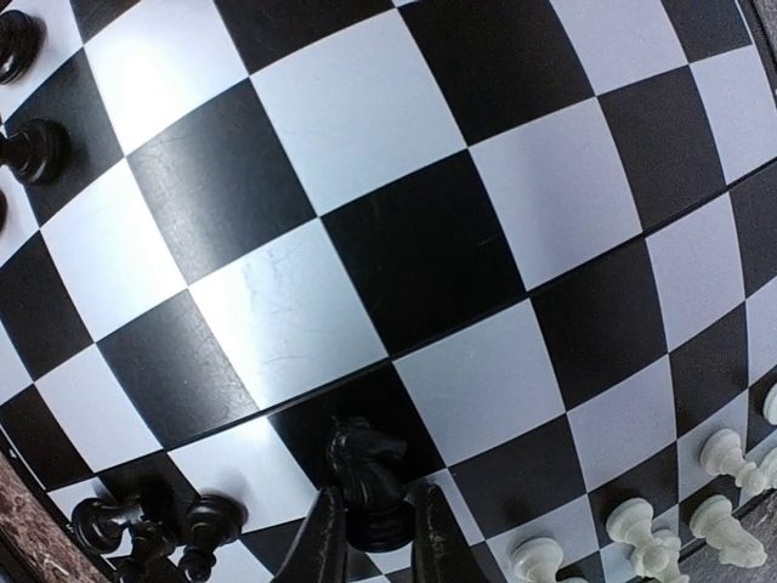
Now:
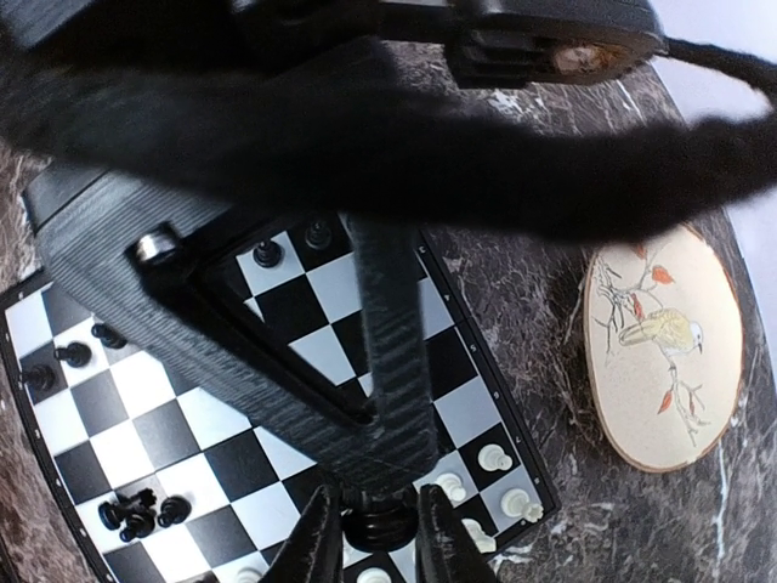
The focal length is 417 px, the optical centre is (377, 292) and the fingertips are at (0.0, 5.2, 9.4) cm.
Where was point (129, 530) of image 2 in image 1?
[130, 557]
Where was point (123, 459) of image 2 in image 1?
[101, 424]
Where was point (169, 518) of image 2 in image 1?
[204, 543]
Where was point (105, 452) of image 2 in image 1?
[65, 410]
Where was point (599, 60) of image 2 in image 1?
out of view
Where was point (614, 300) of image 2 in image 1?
out of view
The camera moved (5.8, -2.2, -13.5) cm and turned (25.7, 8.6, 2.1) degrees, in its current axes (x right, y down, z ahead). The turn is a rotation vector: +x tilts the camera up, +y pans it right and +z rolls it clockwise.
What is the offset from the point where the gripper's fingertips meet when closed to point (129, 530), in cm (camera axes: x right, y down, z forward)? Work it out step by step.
In image 1: (130, 557)
Lens distortion: large, but it has little effect on this depth
Without the rotation = (130, 557) rotated by (-25.7, -8.6, -2.1) degrees = (-160, 1090)
Shift in y = 1090 - 530 = 560 px
Pixels from centre = 1090 - 292 = 798 px
Depth = (focal length * move down - pixels from centre * move ahead) / shift = (417 * (-2.2) - 798 * (-13.5)) / 560 = (-917.4 - (-10773)) / 560 = 9855.6 / 560 = 17.6 cm
Right of the camera ~ -13.7 cm
Down from the camera ~ 13.1 cm
From the fingertips = (right, down, depth) - fingertips = (-13.7, 13.1, 17.6) - (0.0, 5.2, 9.4) = (-13.7, 7.9, 8.2) cm
Between the fingers? no
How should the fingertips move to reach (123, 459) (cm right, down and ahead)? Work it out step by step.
In image 1: (101, 424)
Lens distortion: large, but it has little effect on this depth
Without the rotation = (101, 424) rotated by (-25.7, -8.6, -2.1) degrees = (-114, 752)
Shift in y = 752 - 459 = 293 px
Pixels from centre = 752 - 292 = 460 px
Depth = (focal length * move down - pixels from centre * move ahead) / shift = (417 * (-2.2) - 460 * (-13.5)) / 293 = (-917.4 - (-6210)) / 293 = 5292.6 / 293 = 18.1 cm
Right of the camera ~ -13.5 cm
Down from the camera ~ 8.9 cm
From the fingertips = (right, down, depth) - fingertips = (-13.5, 8.9, 18.1) - (0.0, 5.2, 9.4) = (-13.5, 3.7, 8.7) cm
Between the fingers? no
